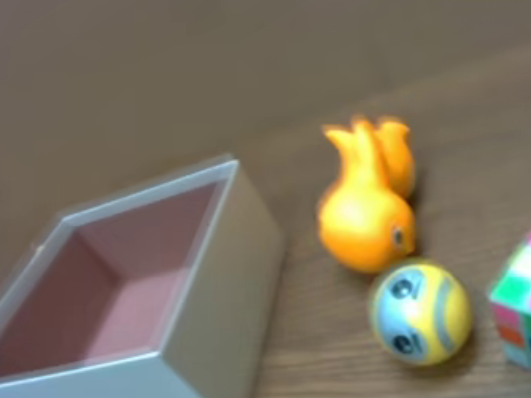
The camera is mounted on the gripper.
Query: The yellow ball — how wide is it in reality in inches? A rough figure will do.
Result: roughly 2 inches
Query: What's nearer the camera in this picture, the yellow ball or the orange toy at pixel [364, 212]?
Result: the yellow ball
Query: Between the yellow ball at pixel [422, 316] and the orange toy at pixel [364, 212], how far is it in inches? A rough figure will do.
Result: roughly 4 inches
